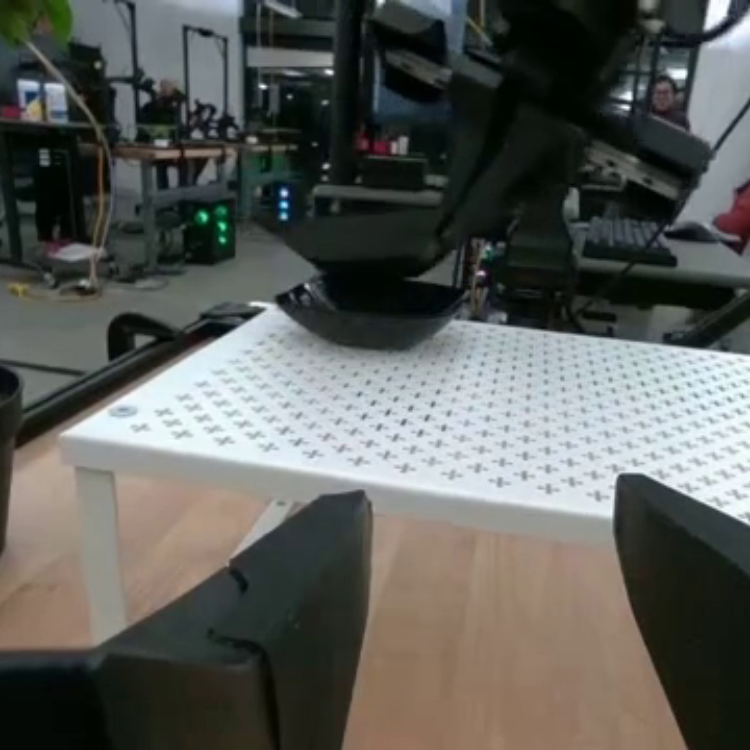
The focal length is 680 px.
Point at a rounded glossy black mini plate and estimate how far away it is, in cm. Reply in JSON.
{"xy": [367, 313], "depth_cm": 35.8}
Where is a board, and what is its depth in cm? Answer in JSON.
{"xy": [584, 426], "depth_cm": 27.8}
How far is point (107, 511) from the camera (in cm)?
24.3
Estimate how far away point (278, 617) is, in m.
0.064
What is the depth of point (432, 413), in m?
0.282
